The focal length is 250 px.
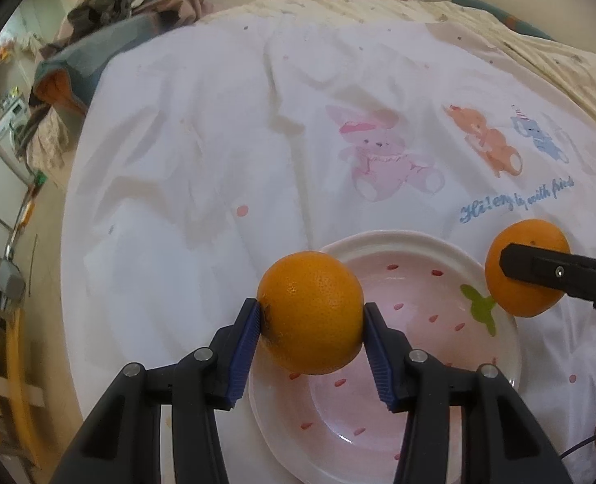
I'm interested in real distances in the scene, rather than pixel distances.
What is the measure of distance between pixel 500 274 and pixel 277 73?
36.3cm

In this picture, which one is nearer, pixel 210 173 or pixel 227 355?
pixel 227 355

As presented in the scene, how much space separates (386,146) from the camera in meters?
0.248

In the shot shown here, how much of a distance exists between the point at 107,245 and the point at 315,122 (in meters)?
0.253

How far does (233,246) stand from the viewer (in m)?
0.192

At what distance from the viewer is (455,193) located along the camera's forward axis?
0.212m

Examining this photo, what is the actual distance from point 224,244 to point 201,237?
0.077ft

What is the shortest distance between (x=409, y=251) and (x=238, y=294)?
0.432 ft

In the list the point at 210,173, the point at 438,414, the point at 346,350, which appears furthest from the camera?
the point at 210,173

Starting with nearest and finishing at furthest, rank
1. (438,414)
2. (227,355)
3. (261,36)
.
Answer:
(438,414), (227,355), (261,36)

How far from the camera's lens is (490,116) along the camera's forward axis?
266mm

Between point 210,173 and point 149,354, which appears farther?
point 210,173

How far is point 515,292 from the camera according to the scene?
10.1cm

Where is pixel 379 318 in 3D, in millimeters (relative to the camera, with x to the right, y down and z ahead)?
(34, 32, 99)

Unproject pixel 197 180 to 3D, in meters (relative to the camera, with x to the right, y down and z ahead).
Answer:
(-0.099, -0.059, 0.227)

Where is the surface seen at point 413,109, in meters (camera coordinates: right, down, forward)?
(0.148, -0.172, 0.268)

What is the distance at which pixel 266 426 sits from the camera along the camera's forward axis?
117mm

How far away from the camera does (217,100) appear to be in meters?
0.288

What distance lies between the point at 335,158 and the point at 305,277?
0.540ft

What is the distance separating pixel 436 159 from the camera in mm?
235

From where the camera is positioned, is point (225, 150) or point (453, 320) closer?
point (453, 320)

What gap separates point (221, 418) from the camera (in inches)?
5.05

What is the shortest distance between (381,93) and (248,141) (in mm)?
197
